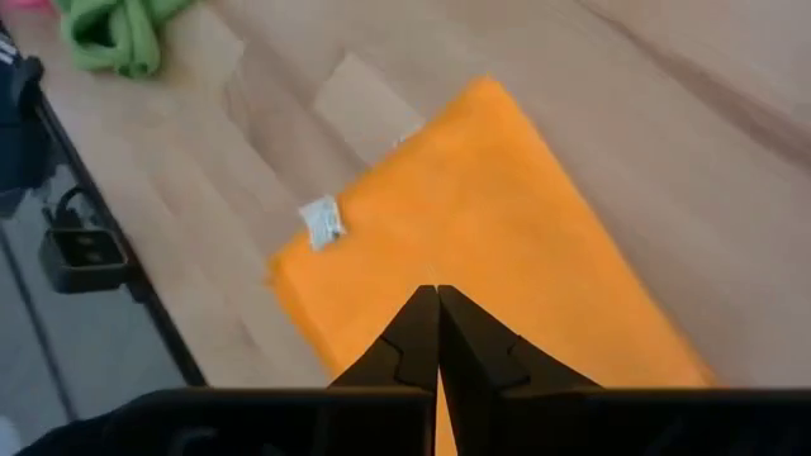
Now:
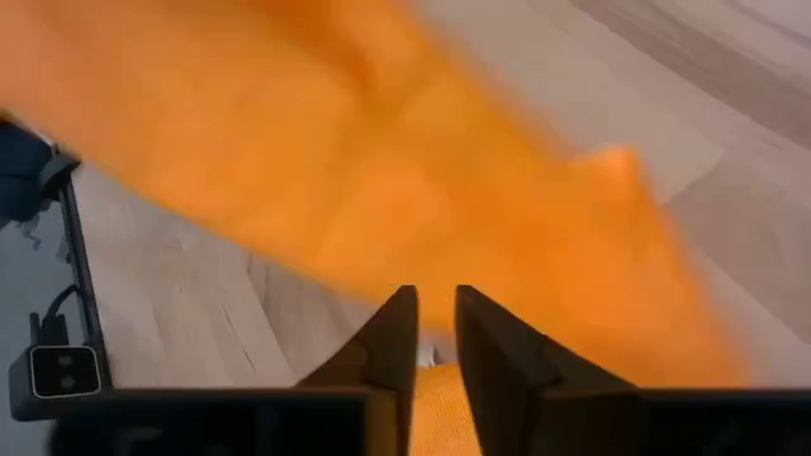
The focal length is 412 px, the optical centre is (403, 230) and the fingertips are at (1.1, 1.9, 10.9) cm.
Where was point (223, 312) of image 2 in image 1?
[217, 162]
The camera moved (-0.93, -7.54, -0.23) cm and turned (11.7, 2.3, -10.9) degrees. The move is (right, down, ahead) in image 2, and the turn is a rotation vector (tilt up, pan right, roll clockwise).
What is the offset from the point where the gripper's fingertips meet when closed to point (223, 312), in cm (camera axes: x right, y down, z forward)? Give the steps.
Match in image 1: (217, 162)
Lens distortion: small
Corrected for the turn = (217, 162) rotated by (-11.7, -2.3, 10.9) degrees = (209, 210)
Disparity in y = 210 - 312 = -102 px
Pixels from centre = 210 - 230 = -20 px
Depth = (focal length * move down - pixels from centre * move ahead) / disparity = (412 * (-7.54) - (-20) * (-0.23)) / (-102) = (-3106.48 - 4.6) / (-102) = -3111.08 / (-102) = 30.5 cm
Right of the camera = (x - centre x) * depth / focal length = (223 - 403) * 30.5 / 412 = -13.3 cm
Down from the camera = (y - centre y) * depth / focal length = (312 - 230) * 30.5 / 412 = 6.1 cm
From the fingertips = (right, down, depth) - fingertips = (-13.3, 6.1, 30.5) - (1.1, 1.9, 10.9) = (-14.4, 4.2, 19.6) cm
Would the fingertips close on that exact spot? no
